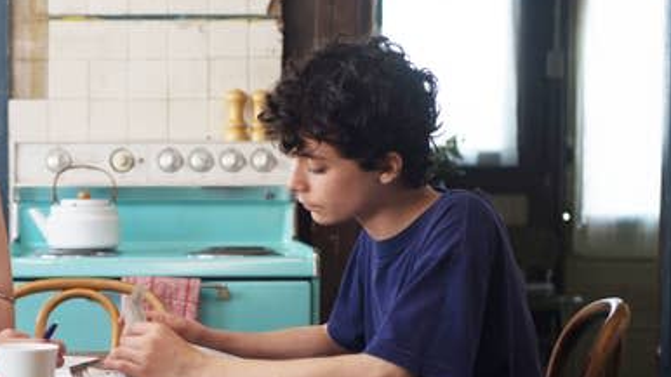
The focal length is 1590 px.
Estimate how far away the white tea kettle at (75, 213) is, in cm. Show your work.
Opposite edges: (79, 163), (79, 252)
Actual size ≈ 24.3 cm
Size in the image = 252 - 163 = 89 px
Depth = focal length * actual size / size in the image = 1590 * 24.3 / 89 = 434.1 cm
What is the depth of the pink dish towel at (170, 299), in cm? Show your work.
Opposite edges: (125, 280), (202, 284)
Actual size ≈ 19.1 cm
Size in the image = sqrt((202 - 125)^2 + (284 - 280)^2) = 77 px
Depth = focal length * actual size / size in the image = 1590 * 19.1 / 77 = 394.4 cm
